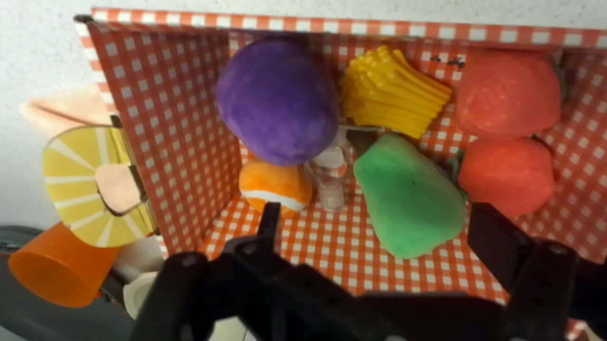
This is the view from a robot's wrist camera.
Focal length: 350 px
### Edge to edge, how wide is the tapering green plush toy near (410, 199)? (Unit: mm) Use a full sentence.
In reality, the tapering green plush toy near (410, 199) is 78 millimetres wide.

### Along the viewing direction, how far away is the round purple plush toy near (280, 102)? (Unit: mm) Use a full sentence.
Looking through the camera, the round purple plush toy near (280, 102) is about 173 millimetres away.

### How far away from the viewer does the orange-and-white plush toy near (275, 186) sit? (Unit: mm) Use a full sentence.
The depth at the orange-and-white plush toy near (275, 186) is 253 millimetres.

